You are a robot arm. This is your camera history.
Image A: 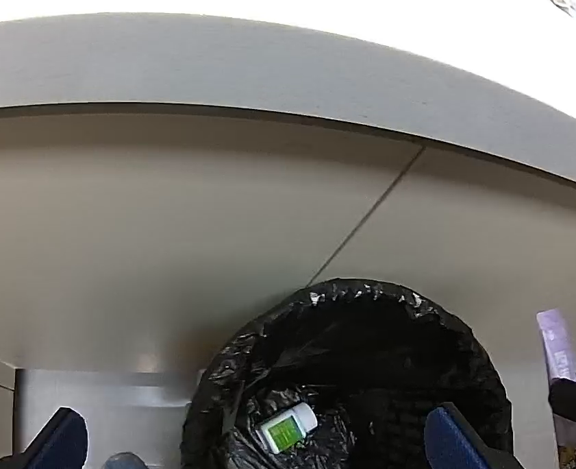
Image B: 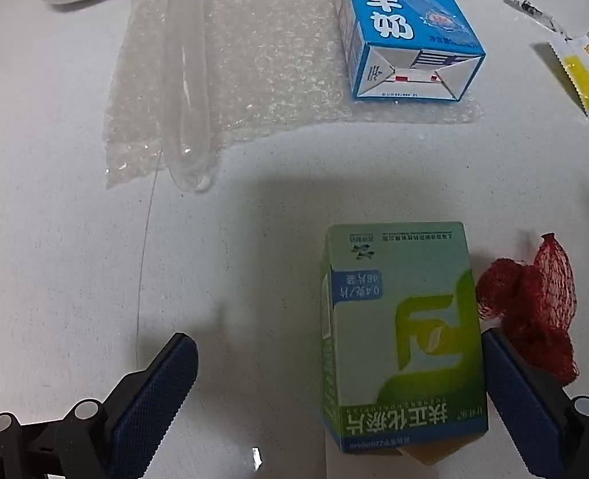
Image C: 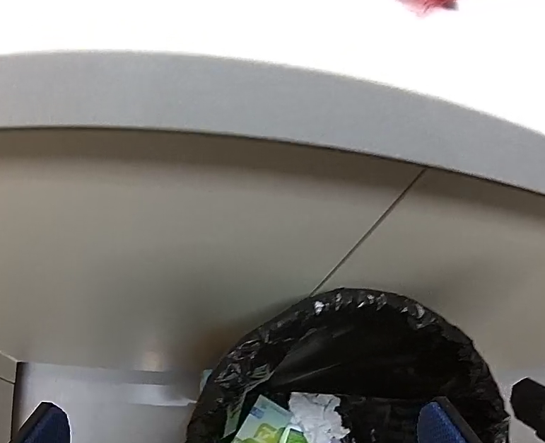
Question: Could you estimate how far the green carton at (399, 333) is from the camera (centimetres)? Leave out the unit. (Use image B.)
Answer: 10.0

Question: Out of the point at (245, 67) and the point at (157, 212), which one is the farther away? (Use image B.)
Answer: point at (245, 67)

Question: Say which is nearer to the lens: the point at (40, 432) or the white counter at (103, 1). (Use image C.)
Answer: point at (40, 432)

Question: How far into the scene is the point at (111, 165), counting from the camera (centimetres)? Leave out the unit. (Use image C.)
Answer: 19.9

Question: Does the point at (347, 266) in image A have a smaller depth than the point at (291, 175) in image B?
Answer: no

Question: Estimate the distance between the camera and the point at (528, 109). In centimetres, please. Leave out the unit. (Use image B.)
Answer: 18.4

